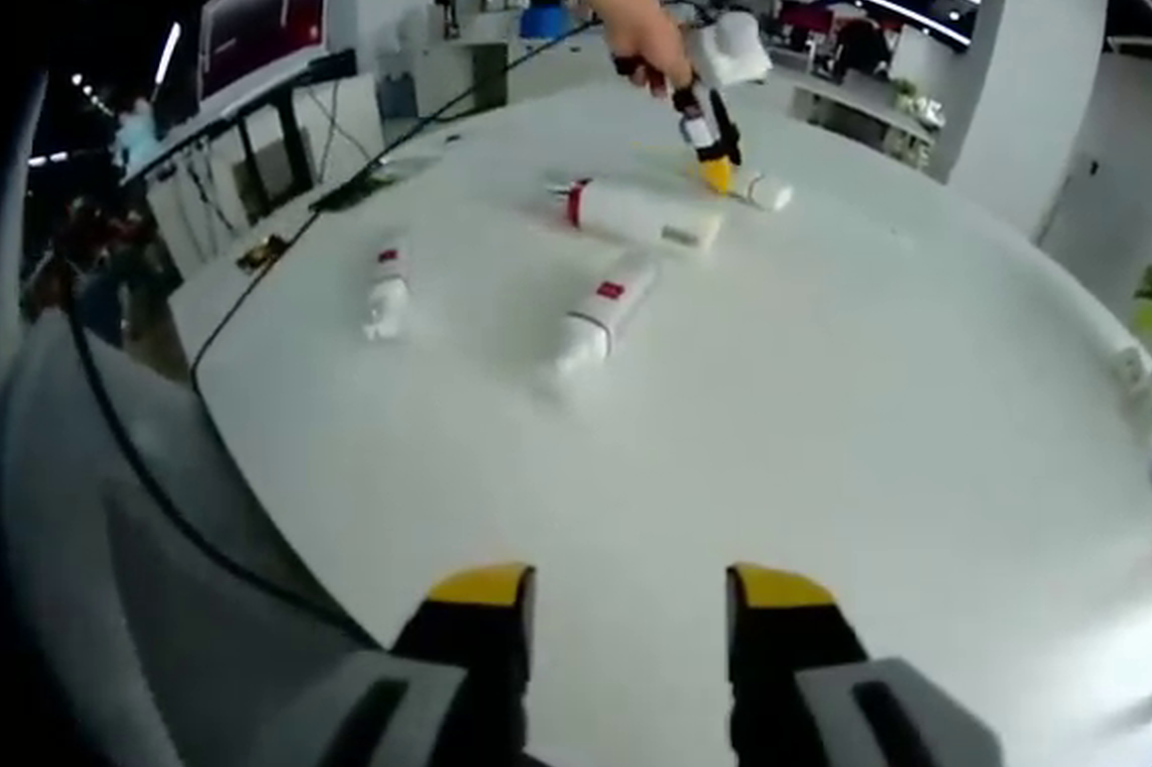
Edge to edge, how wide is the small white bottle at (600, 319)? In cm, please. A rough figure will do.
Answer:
Approx. 3 centimetres.
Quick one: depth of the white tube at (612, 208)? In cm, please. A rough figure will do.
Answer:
Approx. 34 centimetres.
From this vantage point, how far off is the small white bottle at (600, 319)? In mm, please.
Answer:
Approx. 234 millimetres.
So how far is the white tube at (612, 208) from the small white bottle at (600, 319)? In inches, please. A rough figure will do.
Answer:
Approx. 6 inches.
